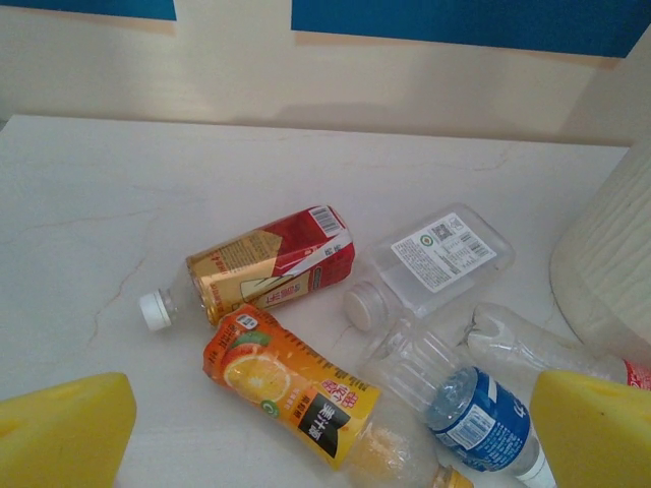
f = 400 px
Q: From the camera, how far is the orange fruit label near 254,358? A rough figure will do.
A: 28 centimetres.
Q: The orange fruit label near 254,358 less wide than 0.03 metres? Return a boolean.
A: False
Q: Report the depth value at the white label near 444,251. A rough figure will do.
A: 37 centimetres.
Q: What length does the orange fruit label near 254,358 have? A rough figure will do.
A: 12 centimetres.
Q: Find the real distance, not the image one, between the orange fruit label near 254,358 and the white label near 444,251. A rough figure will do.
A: 20 centimetres.
